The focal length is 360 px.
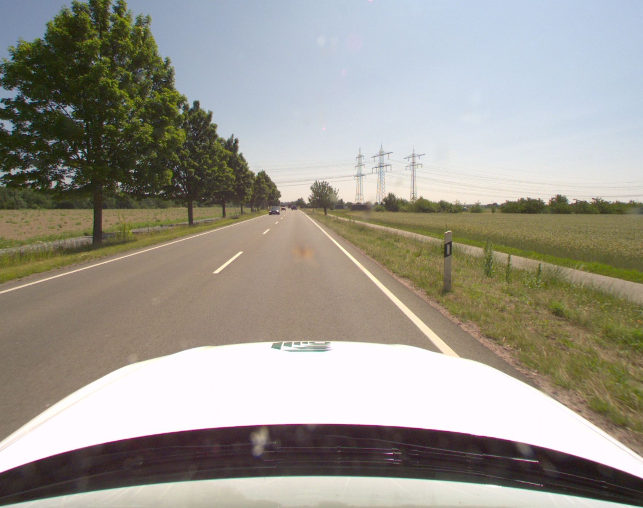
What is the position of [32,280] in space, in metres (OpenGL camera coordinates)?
(-6.23, -0.57, -7.52)

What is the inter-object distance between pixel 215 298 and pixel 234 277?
1.83m

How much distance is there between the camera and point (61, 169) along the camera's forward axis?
50.0 feet

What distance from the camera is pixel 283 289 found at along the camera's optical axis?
22.1ft

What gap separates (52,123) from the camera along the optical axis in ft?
42.7

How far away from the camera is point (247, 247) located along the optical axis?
13.4m

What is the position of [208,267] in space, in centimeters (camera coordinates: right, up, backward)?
(-292, -33, -921)

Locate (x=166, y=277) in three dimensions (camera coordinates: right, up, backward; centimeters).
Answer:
(-344, -50, -792)

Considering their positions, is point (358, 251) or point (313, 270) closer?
point (313, 270)

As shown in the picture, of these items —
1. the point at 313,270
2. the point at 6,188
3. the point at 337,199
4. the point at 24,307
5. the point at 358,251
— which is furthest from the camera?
the point at 337,199

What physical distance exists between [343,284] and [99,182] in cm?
1311

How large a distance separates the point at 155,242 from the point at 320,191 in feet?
176

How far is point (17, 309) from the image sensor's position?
17.6ft

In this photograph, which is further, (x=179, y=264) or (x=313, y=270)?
(x=179, y=264)

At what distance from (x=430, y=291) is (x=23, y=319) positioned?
20.4 ft

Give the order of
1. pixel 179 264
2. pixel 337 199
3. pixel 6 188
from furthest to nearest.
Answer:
pixel 337 199 → pixel 6 188 → pixel 179 264

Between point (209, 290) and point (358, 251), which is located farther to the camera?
point (358, 251)

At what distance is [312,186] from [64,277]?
209 feet

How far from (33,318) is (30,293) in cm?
189

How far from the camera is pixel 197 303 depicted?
5831 mm

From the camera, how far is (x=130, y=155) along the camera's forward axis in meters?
13.9

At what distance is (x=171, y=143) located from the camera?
627 inches

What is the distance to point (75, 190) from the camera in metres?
17.0
